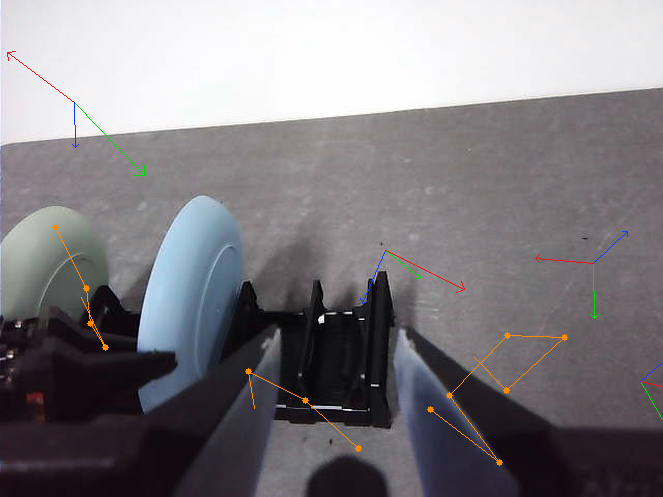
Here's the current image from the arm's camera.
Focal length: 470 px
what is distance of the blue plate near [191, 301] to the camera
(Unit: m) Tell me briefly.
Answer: It's 0.335m away.
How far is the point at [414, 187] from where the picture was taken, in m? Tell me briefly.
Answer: The camera is 0.626m from the point at [414, 187].
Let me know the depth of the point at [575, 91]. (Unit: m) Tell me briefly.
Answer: 0.708m from the camera.
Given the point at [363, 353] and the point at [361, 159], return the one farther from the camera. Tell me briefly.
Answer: Farther: the point at [361, 159]
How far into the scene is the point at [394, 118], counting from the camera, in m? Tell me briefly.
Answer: Looks like 0.744m.
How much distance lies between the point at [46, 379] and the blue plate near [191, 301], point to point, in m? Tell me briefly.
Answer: Roughly 0.100m in a straight line.
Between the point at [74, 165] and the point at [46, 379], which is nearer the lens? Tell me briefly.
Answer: The point at [46, 379] sits closer.
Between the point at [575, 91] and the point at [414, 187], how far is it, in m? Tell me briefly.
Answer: I'd say 0.309m.
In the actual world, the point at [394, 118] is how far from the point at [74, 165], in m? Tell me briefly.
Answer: Approximately 0.554m.
